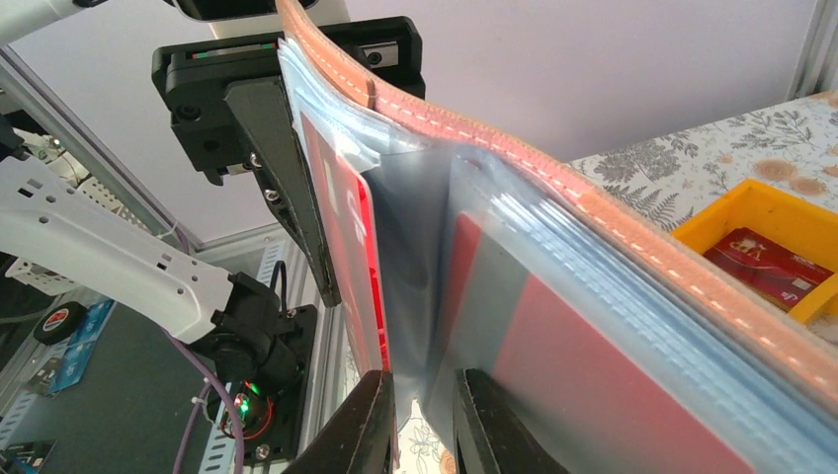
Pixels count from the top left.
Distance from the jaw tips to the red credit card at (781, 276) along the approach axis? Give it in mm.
Estimated 270 mm.
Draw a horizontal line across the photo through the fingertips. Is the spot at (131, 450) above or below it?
The spot at (131, 450) appears below the fingertips in the photo.
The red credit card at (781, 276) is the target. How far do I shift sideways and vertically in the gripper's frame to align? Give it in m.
Move the gripper 0.320 m right and 0.122 m down.
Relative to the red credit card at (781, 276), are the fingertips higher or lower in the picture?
In the picture, the fingertips appear lower than the red credit card at (781, 276).
